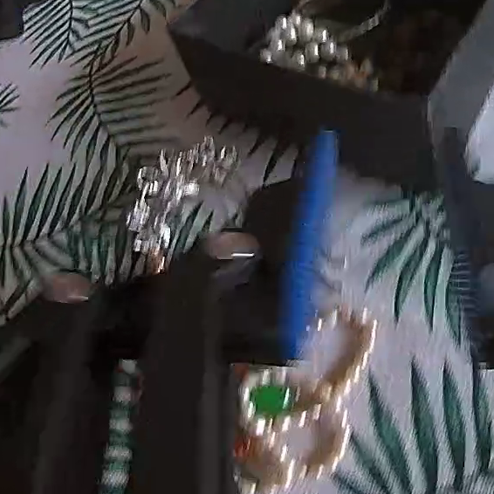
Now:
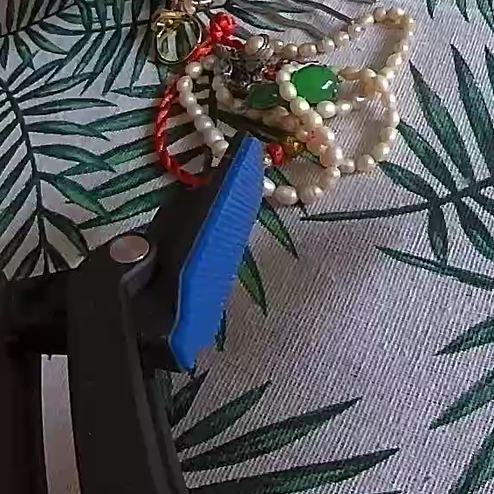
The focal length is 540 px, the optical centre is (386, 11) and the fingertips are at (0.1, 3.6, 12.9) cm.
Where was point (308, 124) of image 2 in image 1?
[263, 446]
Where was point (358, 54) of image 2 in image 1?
[319, 357]
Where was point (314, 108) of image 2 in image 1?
[270, 425]
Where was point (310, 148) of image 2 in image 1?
[268, 457]
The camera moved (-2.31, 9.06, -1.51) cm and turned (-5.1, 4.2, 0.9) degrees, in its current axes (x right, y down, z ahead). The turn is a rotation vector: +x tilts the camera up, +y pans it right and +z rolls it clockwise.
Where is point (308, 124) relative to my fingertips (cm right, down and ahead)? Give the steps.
Match in image 1: (263, 446)
Lens distortion: too large to triangulate
Estimated depth ≈ 14.7 cm
Right of the camera = (x − centre x) × depth ÷ focal length = (308 − 386) × 14.7 ÷ 540 = -2.1 cm
Down from the camera = (y − centre y) × depth ÷ focal length = (124 − 11) × 14.7 ÷ 540 = 3.1 cm
Offset = (right, down, depth) − fingertips = (-2.1, 3.1, 14.7) − (0.1, 3.6, 12.9) = (-2.2, -0.5, 1.8) cm
Would closing now pinch that exact spot? no
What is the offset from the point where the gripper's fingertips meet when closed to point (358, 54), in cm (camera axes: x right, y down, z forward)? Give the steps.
Match in image 1: (319, 357)
Lens distortion: too large to triangulate
Estimated depth ≈ 18.0 cm
Right of the camera = (x − centre x) × depth ÷ focal length = (358 − 386) × 18.0 ÷ 540 = -0.9 cm
Down from the camera = (y − centre y) × depth ÷ focal length = (54 − 11) × 18.0 ÷ 540 = 1.4 cm
Offset = (right, down, depth) − fingertips = (-0.9, 1.4, 18.0) − (0.1, 3.6, 12.9) = (-1.0, -2.2, 5.1) cm
Would closing now pinch that exact spot? no
